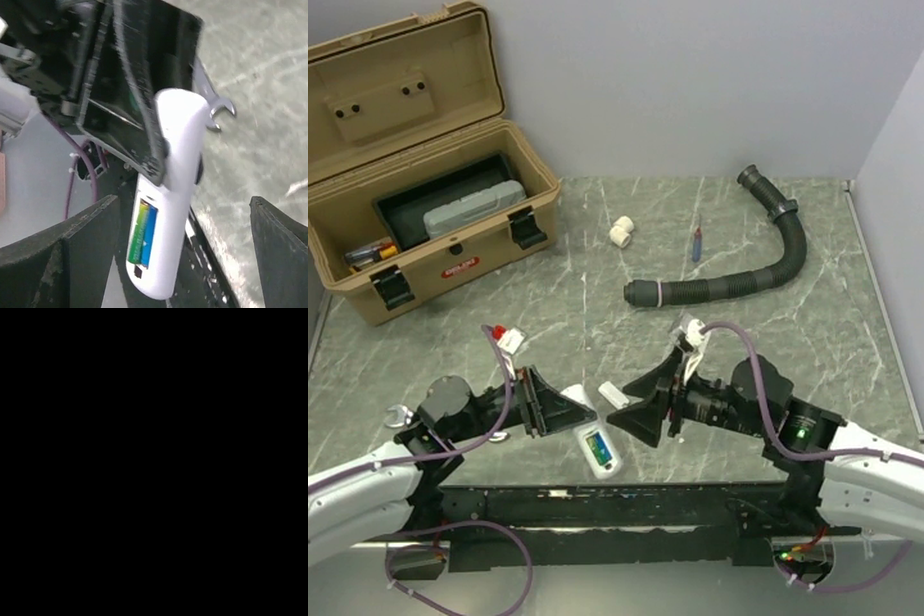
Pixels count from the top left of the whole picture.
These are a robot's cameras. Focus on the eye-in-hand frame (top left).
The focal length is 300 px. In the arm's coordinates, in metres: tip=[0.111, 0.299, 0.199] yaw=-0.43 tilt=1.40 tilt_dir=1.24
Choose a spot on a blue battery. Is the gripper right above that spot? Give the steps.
Blue battery: at (149, 235)
Spot straight below the gripper: (290, 262)
Error right in the image ≈ -0.048 m
Error up in the image ≈ -0.002 m
Image right, in the arm's axes = (cos(yaw), sin(yaw)) = (cos(-0.43), sin(-0.43)) = (0.909, -0.417)
Image up, in the arm's axes = (-sin(yaw), cos(yaw)) = (0.417, 0.909)
Move = error right × image right + error up × image up = -0.048 × (0.909, -0.417) + (-0.002) × (0.417, 0.909) = (-0.044, 0.018) m
New position = tip + move = (0.111, 0.299) + (-0.044, 0.018) = (0.067, 0.317) m
Distance to move = √((-0.044)² + 0.018²) = 0.048 m
Lined up (within 0.02 m)? 0.048 ≥ 0.02, so no
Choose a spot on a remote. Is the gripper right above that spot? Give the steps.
Remote: at (176, 178)
Spot straight below the gripper: (290, 262)
Error right in the image ≈ -0.017 m
Error up in the image ≈ 0.024 m
Image right, in the arm's axes = (cos(yaw), sin(yaw)) = (cos(-0.43), sin(-0.43)) = (0.909, -0.417)
Image up, in the arm's axes = (-sin(yaw), cos(yaw)) = (0.417, 0.909)
Move = error right × image right + error up × image up = -0.017 × (0.909, -0.417) + 0.024 × (0.417, 0.909) = (-0.005, 0.029) m
New position = tip + move = (0.111, 0.299) + (-0.005, 0.029) = (0.106, 0.328) m
Distance to move = √((-0.005)² + 0.029²) = 0.029 m
Lined up (within 0.02 m)? 0.029 ≥ 0.02, so no
